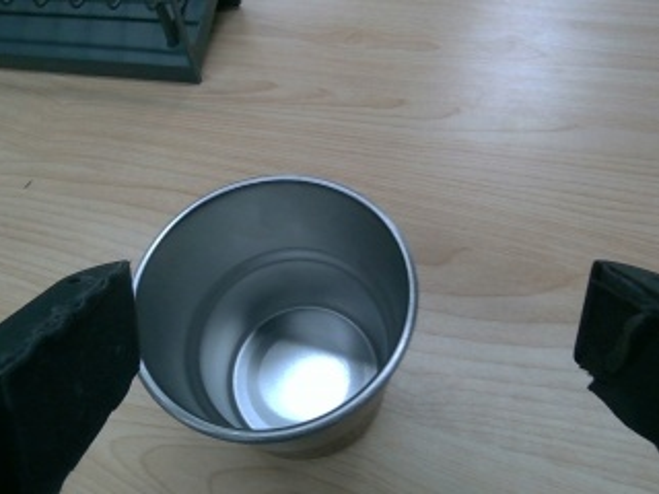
Operator: I want to know how far pixel column 200, row 340 is from the camera.
Robot: approx. 160 mm
Operator: Quick one: pixel column 563, row 276 or pixel column 491, row 36, which is farther out from the camera?
Robot: pixel column 491, row 36
Operator: Find the distance between pixel column 501, row 99 and pixel column 336, row 342.
Robot: approx. 179 mm
Operator: Distance between pixel column 439, row 159 and pixel column 491, row 36 please
Robot: approx. 118 mm
Operator: what depth is pixel column 305, row 132 at
Robot: approx. 266 mm
